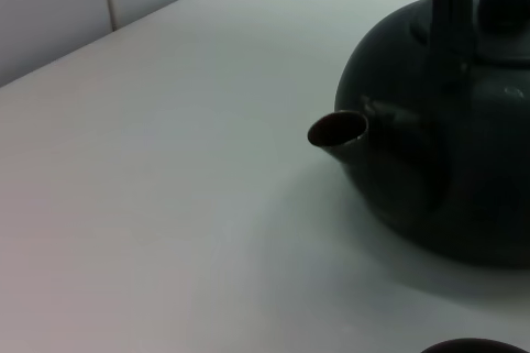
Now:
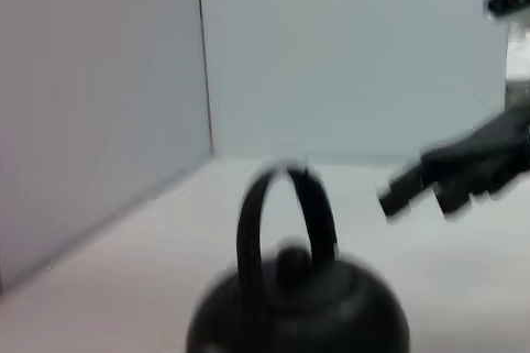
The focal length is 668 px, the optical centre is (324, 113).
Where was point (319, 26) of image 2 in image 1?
out of view
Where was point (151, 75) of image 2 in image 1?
out of view
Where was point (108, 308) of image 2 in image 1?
[234, 58]
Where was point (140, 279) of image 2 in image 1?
[271, 32]
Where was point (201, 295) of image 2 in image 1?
[345, 56]
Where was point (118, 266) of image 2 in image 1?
[246, 16]
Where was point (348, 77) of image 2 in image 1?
out of view
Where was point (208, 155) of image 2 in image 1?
out of view
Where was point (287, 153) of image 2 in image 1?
out of view
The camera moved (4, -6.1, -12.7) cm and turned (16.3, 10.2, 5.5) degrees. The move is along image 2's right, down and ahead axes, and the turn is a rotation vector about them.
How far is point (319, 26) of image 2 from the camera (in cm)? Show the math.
In image 1: out of view, so can't triangulate
Depth by eye ~ 85.8 cm
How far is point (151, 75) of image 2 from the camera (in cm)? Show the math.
In image 1: out of view, so can't triangulate
Depth by eye ~ 78.1 cm
